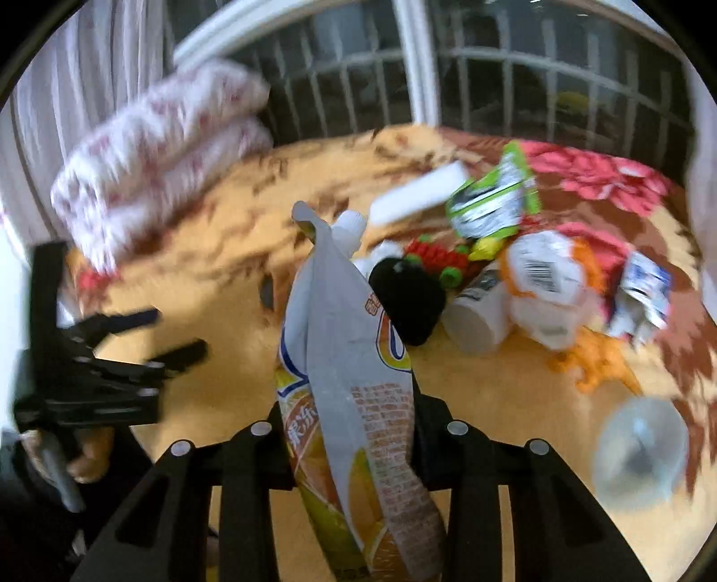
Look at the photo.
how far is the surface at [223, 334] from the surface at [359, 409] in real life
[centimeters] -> 18.7
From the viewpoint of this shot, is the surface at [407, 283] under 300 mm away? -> Yes
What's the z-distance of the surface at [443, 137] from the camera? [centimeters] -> 46.8
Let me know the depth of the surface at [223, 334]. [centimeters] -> 22.1
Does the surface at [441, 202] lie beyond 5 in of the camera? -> Yes
